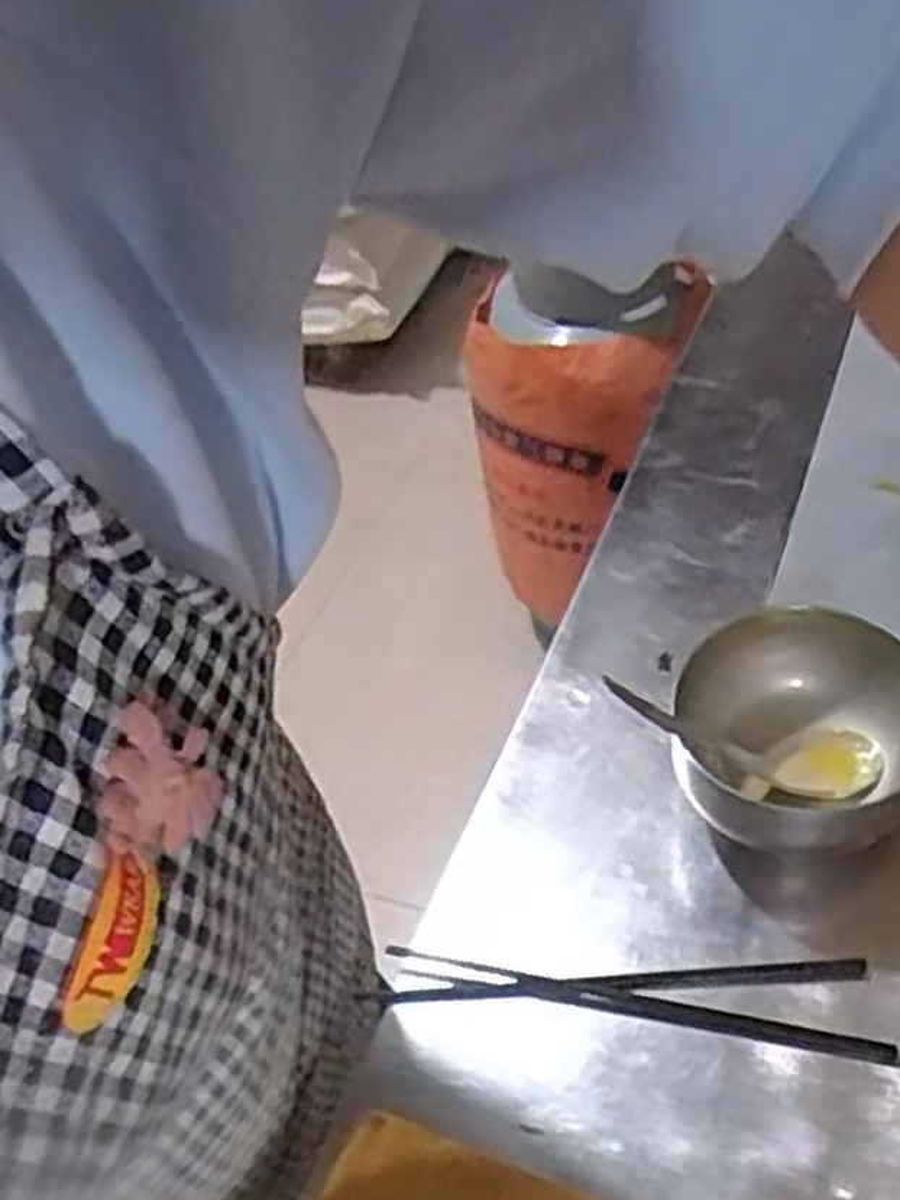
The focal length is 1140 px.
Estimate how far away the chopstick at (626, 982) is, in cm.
53.3
